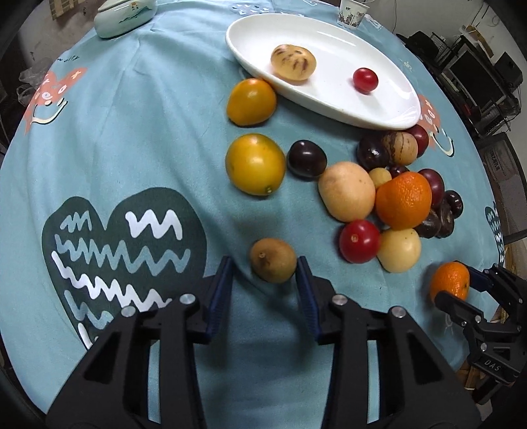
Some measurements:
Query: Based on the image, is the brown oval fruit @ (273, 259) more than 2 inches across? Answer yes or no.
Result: No.
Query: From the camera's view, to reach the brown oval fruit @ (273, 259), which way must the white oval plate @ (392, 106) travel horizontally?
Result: left
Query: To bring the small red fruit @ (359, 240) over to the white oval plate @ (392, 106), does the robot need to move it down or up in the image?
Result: up
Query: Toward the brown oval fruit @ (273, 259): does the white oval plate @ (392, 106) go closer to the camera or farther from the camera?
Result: closer
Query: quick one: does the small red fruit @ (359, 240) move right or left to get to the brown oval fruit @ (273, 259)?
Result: left
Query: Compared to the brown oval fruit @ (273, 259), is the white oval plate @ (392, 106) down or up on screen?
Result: up
